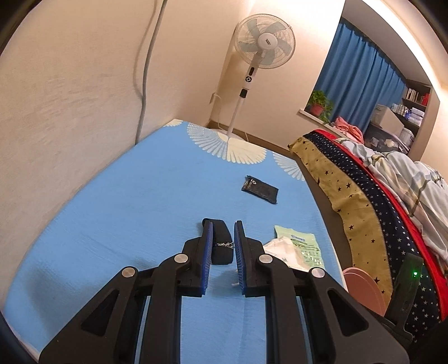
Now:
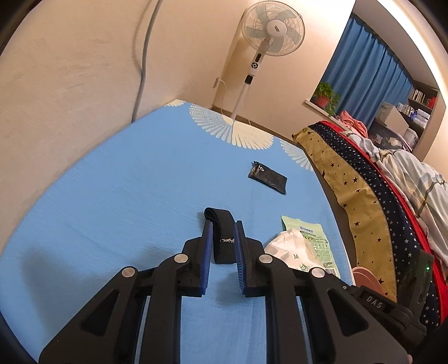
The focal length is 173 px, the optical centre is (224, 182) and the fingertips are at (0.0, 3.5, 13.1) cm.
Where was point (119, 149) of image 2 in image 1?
[125, 169]
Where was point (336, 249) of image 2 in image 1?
[326, 255]
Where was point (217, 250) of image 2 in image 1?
[213, 254]
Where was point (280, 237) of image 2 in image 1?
[271, 242]
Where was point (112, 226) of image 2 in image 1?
[121, 235]
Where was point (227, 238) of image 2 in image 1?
[221, 242]
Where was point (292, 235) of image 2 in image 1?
[282, 242]
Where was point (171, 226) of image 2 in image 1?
[173, 235]
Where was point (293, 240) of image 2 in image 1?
[283, 246]
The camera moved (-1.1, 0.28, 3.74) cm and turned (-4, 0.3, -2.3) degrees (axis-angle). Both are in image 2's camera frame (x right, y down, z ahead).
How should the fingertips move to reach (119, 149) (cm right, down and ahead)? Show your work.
Same point in image 1: (125, 169)
Lens distortion: too large to triangulate
Estimated depth ~ 23.1 cm
Right of the camera ~ -16.3 cm
Down from the camera ~ -5.3 cm
From the fingertips = (right, down, depth) - fingertips = (-16.3, -5.3, 23.1) - (0.0, 3.5, 13.1) = (-16.3, -8.8, 10.0) cm
If I closed now, would that point be between the fingertips? no
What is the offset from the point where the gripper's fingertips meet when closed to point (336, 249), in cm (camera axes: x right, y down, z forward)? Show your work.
Same point in image 1: (326, 255)
Lens distortion: too large to triangulate
Estimated depth ~ 24.3 cm
Right of the camera ~ 20.1 cm
Down from the camera ~ 11.9 cm
From the fingertips = (right, down, depth) - fingertips = (20.1, 11.9, 24.3) - (0.0, 3.5, 13.1) = (20.1, 8.4, 11.2) cm
If I closed now, would that point be between the fingertips? no
